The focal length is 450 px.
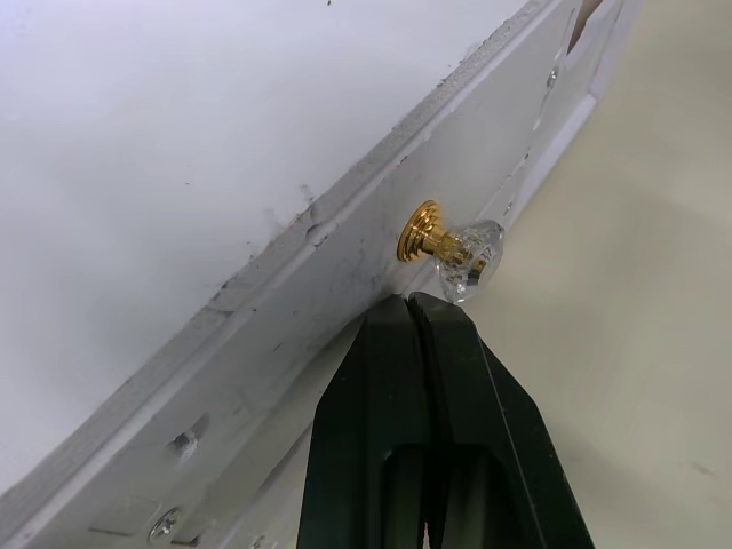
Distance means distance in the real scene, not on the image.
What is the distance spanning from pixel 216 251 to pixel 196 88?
0.123 ft

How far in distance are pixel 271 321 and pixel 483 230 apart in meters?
0.05

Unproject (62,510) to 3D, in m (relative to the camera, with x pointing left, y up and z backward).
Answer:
(0.036, -0.028, -0.052)

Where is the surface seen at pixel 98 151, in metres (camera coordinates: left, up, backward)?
(0.044, 0.020, -0.074)

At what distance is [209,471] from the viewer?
0.07m

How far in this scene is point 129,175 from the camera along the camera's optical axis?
0.07 m

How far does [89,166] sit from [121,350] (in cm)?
3.3

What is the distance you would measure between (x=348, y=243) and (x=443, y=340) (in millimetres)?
22

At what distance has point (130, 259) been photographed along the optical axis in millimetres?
64

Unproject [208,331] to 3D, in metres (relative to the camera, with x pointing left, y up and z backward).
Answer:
(0.021, -0.008, -0.059)

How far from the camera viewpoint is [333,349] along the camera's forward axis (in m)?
0.09

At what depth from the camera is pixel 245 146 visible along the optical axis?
7.1 cm

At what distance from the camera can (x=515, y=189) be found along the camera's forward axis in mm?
159

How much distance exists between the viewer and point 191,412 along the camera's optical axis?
0.06m

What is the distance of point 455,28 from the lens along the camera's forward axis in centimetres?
7.9

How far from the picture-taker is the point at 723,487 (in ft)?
0.47

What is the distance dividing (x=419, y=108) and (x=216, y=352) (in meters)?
0.05

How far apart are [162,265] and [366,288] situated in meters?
0.04
